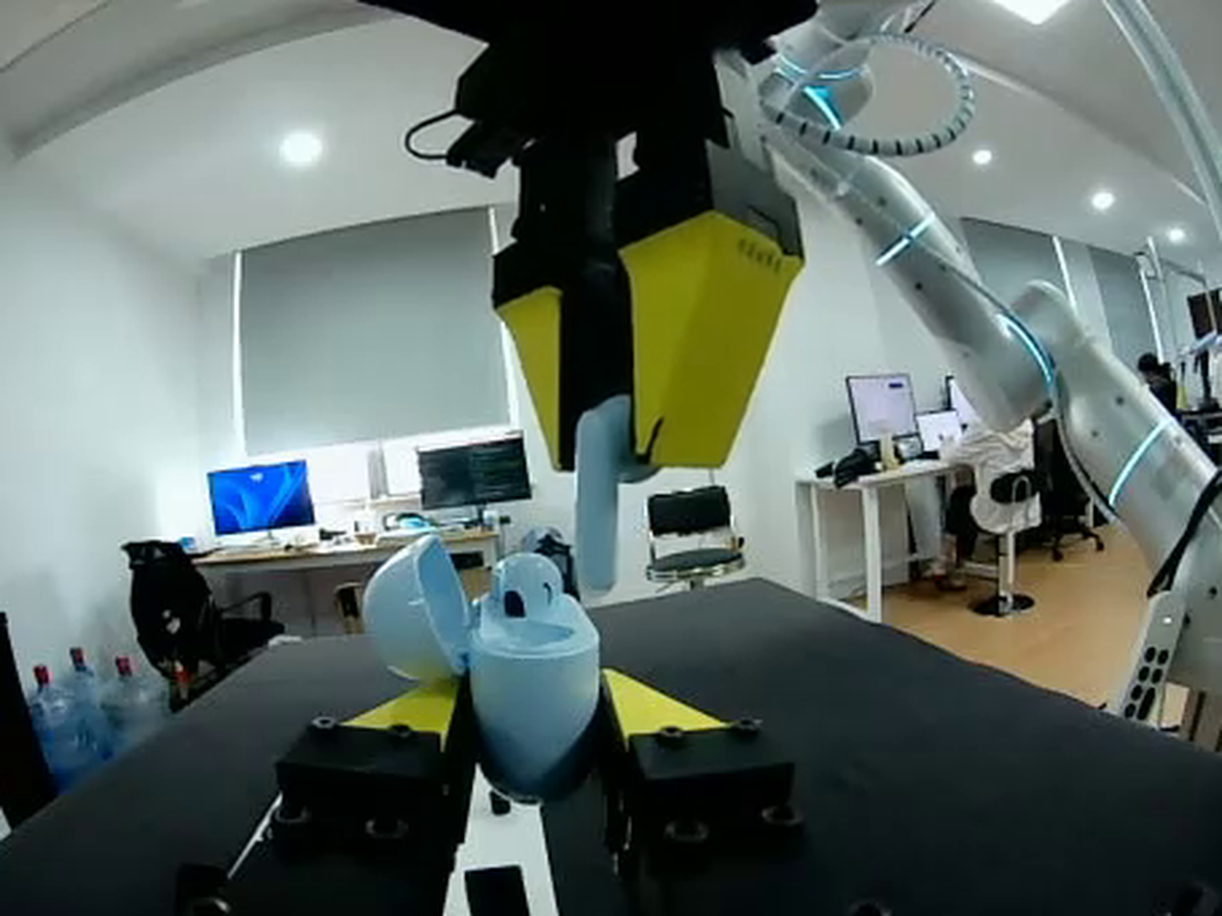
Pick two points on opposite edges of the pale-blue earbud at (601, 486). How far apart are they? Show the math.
Physical span ~ 3.2 cm
Edge pixels: (598, 592), (605, 404)
Span in pixels = sqrt((605 - 598)**2 + (592 - 404)**2) = 188 px
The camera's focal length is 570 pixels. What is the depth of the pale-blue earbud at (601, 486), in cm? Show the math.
Depth = focal length * physical span / span in pixels = 570 * 3.2 / 188 = 9.7 cm
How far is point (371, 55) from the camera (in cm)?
155.0
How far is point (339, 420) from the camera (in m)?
2.73
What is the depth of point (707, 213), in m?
0.07
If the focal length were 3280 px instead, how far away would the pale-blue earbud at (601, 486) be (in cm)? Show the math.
Depth = focal length * physical span / span in pixels = 3280 * 3.2 / 188 = 55.8 cm
